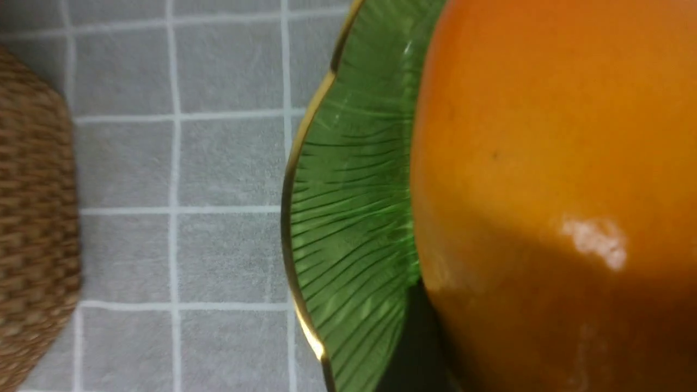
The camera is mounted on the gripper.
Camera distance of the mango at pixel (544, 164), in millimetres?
71
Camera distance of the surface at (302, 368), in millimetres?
205
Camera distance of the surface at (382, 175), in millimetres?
179
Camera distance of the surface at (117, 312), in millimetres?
219
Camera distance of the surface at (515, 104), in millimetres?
73
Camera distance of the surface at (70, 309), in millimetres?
218
